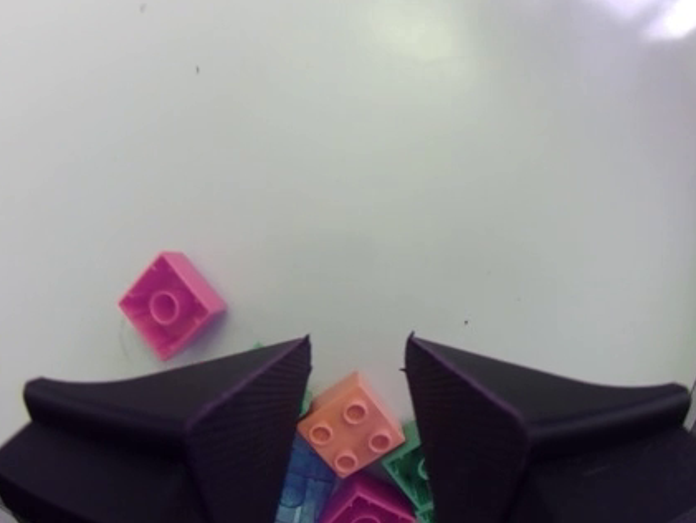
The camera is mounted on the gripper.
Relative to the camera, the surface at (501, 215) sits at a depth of 0.151 metres.
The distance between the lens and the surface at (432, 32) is 0.152 metres.
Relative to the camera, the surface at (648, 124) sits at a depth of 0.151 metres.
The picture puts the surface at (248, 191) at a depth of 0.152 metres.
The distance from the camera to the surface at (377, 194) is 0.152 metres.
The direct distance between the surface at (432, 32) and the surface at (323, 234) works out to 0.110 metres.
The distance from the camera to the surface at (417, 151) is 0.152 metres.
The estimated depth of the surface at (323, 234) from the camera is 0.152 metres.
